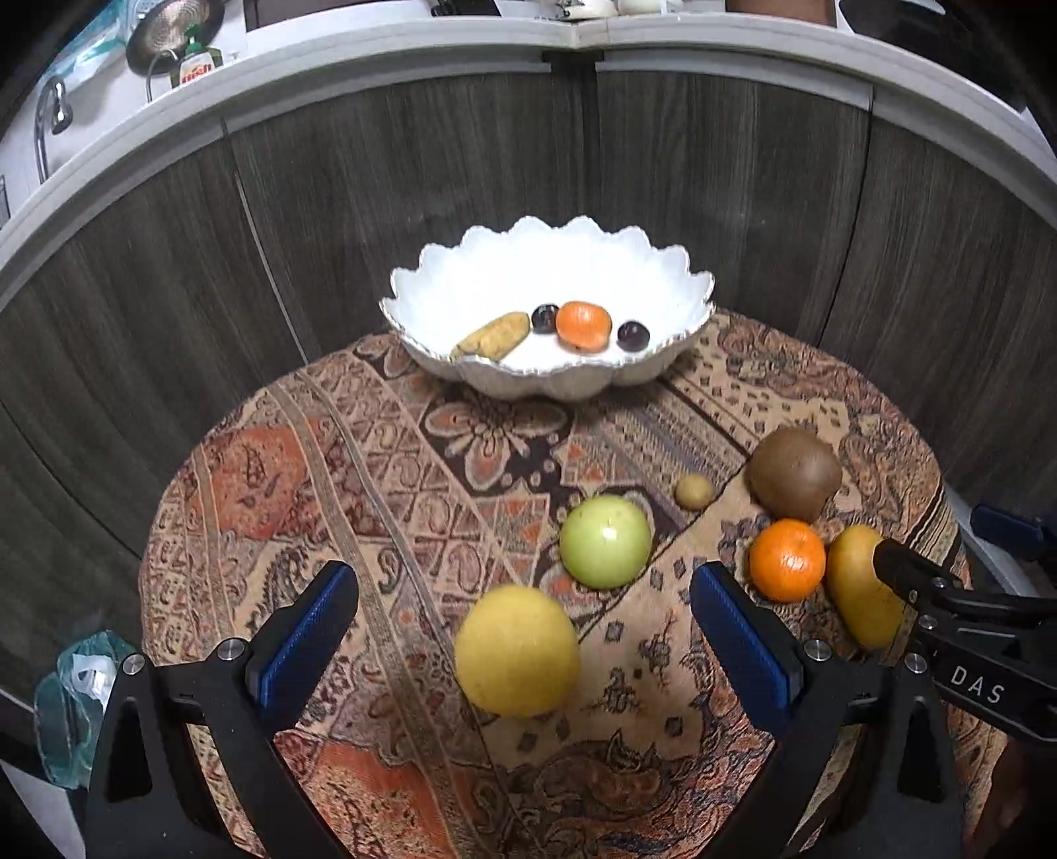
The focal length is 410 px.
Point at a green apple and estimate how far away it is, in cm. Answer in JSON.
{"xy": [605, 541], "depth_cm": 18.9}
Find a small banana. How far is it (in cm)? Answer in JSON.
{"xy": [492, 335], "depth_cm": 31.9}
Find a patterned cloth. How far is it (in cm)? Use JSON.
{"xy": [370, 462], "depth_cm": 27.9}
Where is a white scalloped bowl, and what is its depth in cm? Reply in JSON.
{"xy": [633, 278], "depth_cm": 37.9}
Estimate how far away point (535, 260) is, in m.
0.410
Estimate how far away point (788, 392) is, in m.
0.295
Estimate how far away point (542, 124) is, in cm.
41.3
